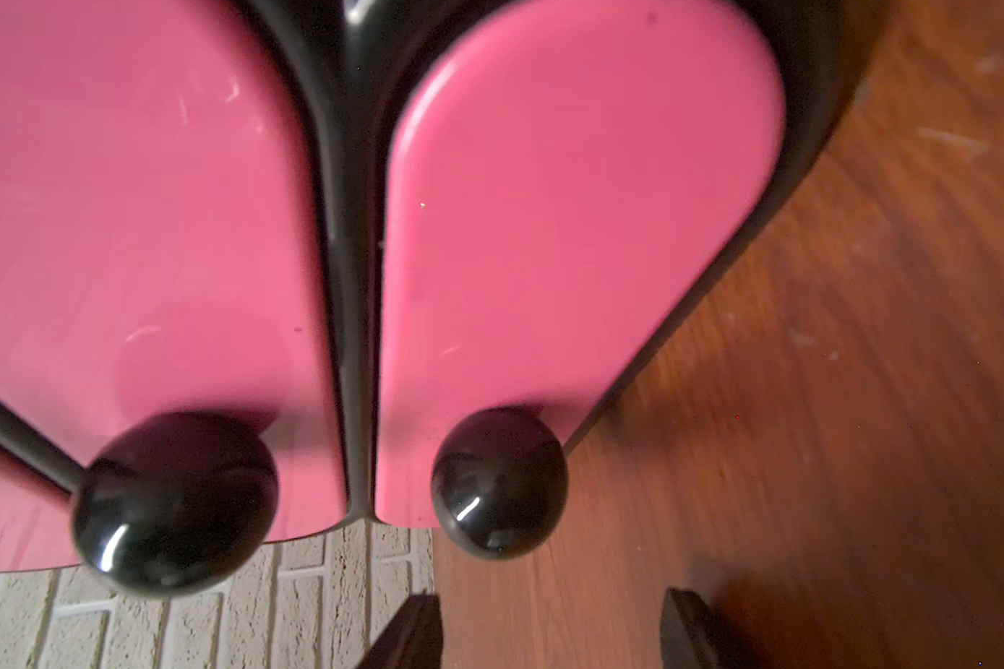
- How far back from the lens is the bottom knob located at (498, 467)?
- 0.095 m
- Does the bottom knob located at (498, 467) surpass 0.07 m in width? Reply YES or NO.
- NO
